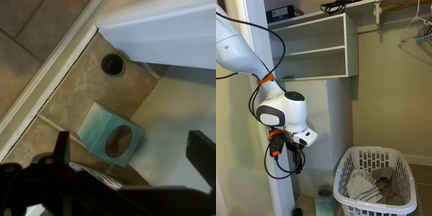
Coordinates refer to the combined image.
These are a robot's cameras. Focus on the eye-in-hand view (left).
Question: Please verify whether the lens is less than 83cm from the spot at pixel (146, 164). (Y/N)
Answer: Y

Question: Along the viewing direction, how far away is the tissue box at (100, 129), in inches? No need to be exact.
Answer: Approx. 21in

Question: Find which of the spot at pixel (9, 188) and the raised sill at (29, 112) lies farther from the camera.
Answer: The raised sill at (29, 112)

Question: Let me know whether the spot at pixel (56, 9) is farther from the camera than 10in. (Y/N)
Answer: Y

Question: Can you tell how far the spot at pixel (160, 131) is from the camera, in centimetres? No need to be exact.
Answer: Approx. 58cm

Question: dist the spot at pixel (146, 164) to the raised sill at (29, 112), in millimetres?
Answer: Approx. 338mm

